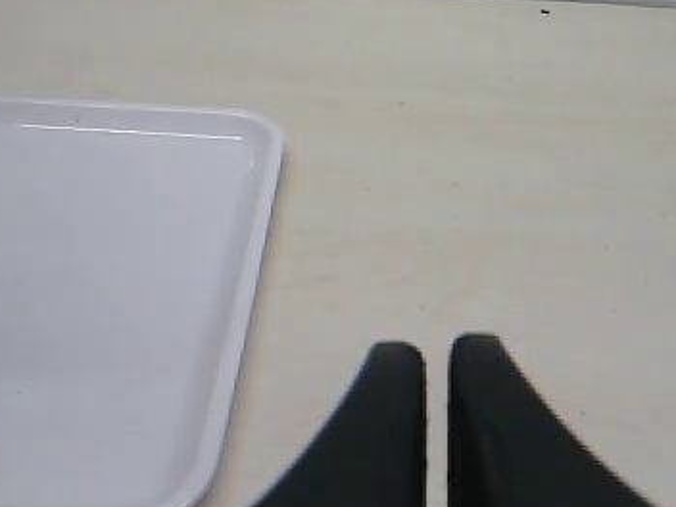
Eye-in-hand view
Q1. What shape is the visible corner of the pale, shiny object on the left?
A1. Rounded

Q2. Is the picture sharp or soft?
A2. Soft and slightly blurry

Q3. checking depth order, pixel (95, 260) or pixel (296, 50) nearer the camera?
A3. pixel (95, 260)

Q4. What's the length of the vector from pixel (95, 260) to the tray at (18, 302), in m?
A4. about 0.038 m

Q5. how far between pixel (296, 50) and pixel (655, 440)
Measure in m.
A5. about 0.350 m

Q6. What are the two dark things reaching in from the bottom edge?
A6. Gripper fingers

